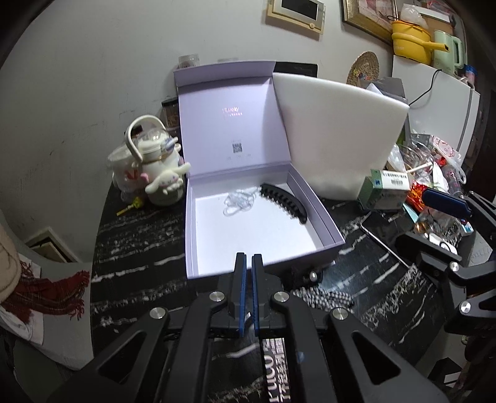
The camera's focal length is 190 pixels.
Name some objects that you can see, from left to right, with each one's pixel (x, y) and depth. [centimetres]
white kettle: [163, 170]; 32.9 cm
white plush toy: [168, 180]; 33.5 cm
lavender gift box: [233, 135]; 37.7 cm
black hair claw clip: [291, 204]; 36.3 cm
white foam board: [337, 132]; 30.6 cm
green white small box: [383, 190]; 31.3 cm

